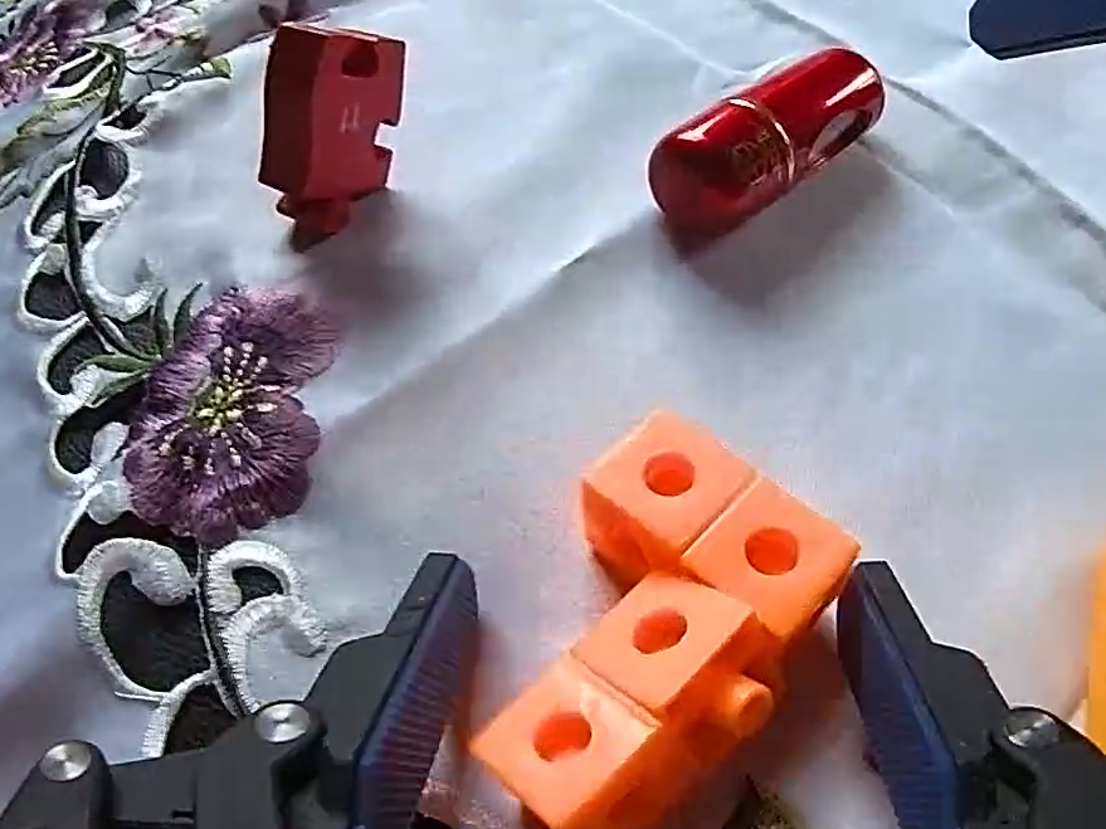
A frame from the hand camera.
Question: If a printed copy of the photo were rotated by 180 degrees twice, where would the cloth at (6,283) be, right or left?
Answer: Left.

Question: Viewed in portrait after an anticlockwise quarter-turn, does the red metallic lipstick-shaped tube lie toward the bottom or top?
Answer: Top.

